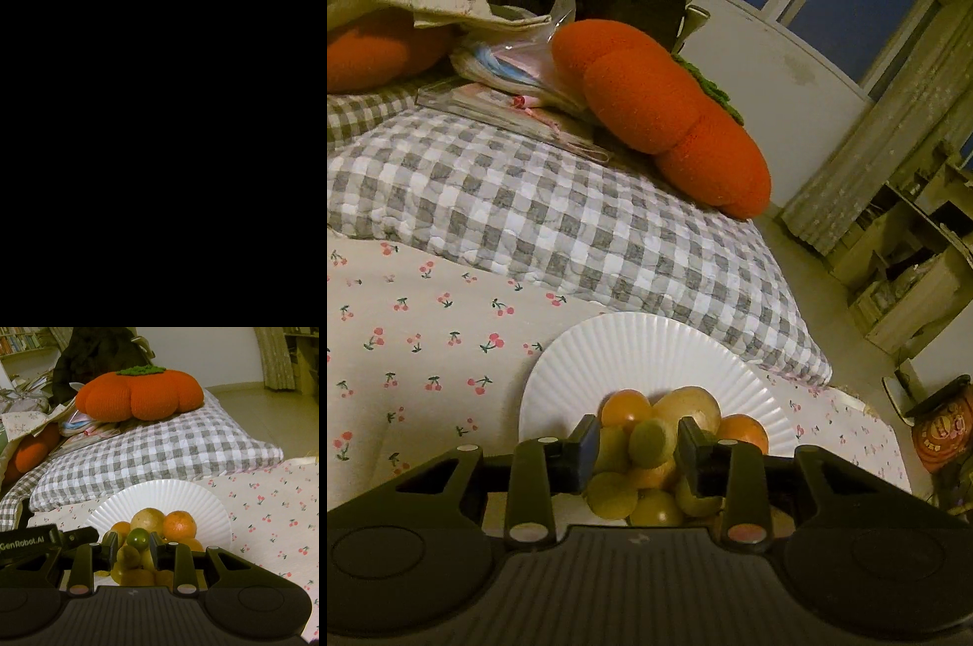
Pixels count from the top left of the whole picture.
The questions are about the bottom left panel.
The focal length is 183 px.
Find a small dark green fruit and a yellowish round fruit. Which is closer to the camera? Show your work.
Small dark green fruit: at (139, 539), depth: about 20.3 cm
Yellowish round fruit: at (148, 519), depth: about 23.0 cm
Comparison: 20.3 < 23.0
Answer: small dark green fruit
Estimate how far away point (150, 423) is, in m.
0.435
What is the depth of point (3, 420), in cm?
50.2
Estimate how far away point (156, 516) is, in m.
0.230
